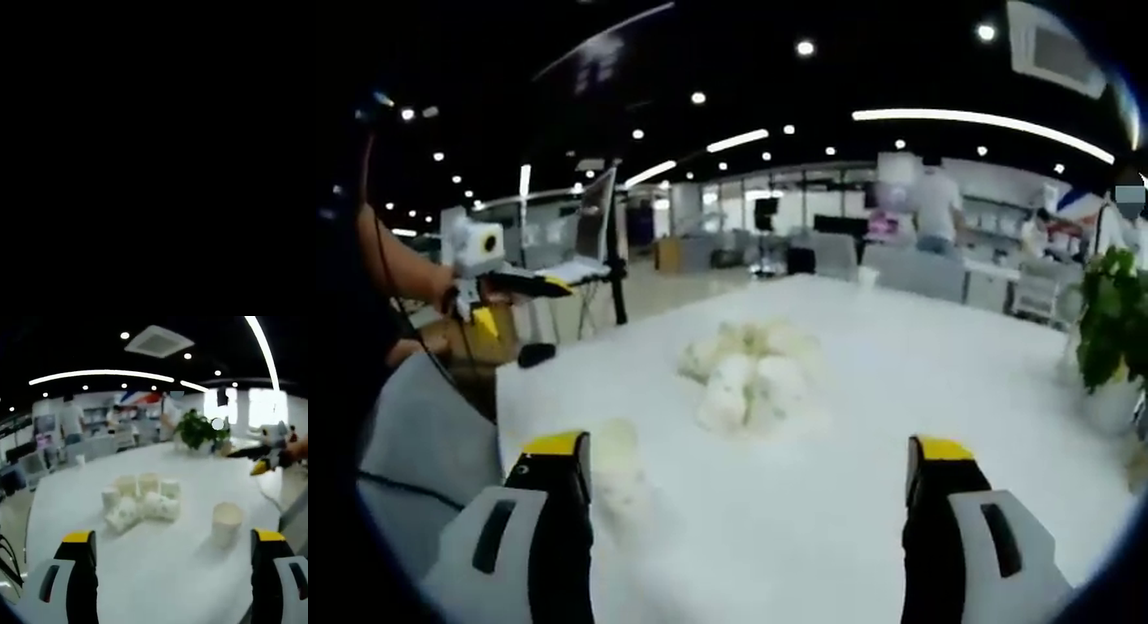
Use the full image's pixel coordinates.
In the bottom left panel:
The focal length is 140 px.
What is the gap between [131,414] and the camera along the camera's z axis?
4950mm

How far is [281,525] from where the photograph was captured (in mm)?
250

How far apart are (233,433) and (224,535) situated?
531.6 cm

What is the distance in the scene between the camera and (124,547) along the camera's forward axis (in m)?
0.278

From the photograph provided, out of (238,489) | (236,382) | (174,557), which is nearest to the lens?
(174,557)

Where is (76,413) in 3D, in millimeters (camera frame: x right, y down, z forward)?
(-1379, -978, 1950)

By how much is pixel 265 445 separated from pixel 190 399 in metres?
5.982

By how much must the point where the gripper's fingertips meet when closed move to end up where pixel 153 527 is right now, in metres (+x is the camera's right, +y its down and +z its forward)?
(-0.016, 0.096, 0.215)

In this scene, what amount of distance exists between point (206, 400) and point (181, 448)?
5.047 meters

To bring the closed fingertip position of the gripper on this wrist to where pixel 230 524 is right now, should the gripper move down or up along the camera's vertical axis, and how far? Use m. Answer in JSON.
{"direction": "down", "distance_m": 0.044}

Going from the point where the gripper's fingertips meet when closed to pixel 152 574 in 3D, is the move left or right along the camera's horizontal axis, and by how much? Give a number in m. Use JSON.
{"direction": "left", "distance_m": 0.021}

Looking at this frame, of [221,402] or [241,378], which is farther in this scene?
[241,378]

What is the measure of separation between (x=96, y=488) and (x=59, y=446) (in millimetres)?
2707

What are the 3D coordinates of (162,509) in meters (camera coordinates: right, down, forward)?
(0.021, 0.100, 0.339)

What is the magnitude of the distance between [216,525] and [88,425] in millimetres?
5115

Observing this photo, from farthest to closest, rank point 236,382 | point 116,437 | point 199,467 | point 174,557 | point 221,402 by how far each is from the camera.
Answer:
point 236,382 > point 116,437 > point 221,402 > point 199,467 > point 174,557

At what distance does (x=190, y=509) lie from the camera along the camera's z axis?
0.393 metres

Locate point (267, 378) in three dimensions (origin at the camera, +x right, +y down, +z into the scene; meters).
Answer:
(3.349, -2.903, 2.341)

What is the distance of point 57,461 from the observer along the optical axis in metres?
2.428

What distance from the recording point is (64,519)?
0.370 meters

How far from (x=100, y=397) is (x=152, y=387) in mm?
2211

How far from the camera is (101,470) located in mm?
796

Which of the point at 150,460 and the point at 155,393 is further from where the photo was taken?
the point at 155,393

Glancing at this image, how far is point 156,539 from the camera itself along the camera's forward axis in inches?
11.73

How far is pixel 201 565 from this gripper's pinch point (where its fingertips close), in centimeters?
17.9

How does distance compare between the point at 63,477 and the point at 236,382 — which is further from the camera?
the point at 236,382

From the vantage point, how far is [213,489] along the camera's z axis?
0.482m
